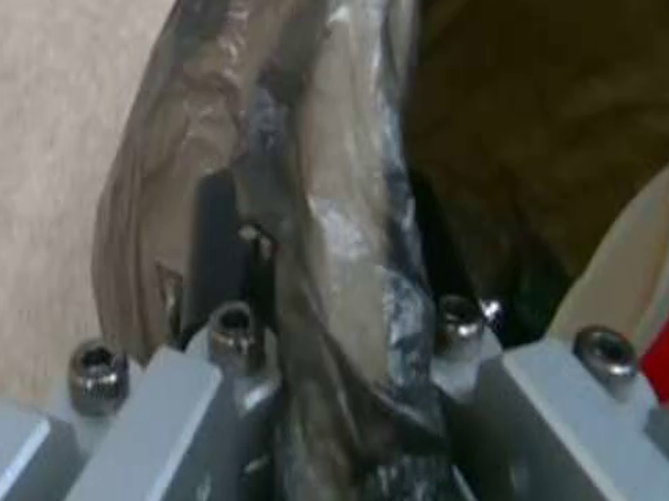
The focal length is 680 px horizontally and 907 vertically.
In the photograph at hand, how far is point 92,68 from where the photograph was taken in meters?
0.369

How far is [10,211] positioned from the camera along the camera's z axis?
347 mm

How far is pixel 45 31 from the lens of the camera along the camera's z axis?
14.40 inches

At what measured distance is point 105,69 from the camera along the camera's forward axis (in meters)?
0.371

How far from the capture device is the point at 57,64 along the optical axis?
364mm

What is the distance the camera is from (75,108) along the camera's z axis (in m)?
0.363

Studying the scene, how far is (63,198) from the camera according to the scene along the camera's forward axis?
355mm

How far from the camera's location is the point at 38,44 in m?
0.364
